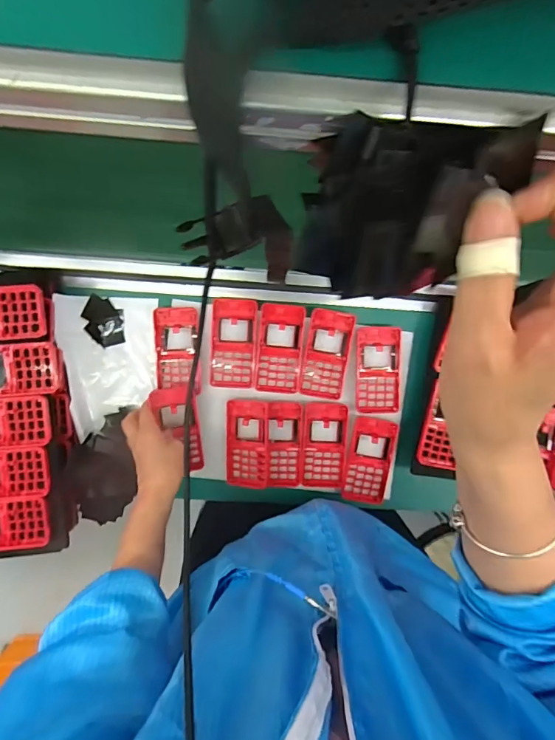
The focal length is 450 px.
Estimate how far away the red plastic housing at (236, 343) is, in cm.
62.7
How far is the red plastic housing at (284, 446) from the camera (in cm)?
63.6
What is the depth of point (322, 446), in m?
0.637
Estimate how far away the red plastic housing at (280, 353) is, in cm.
62.7
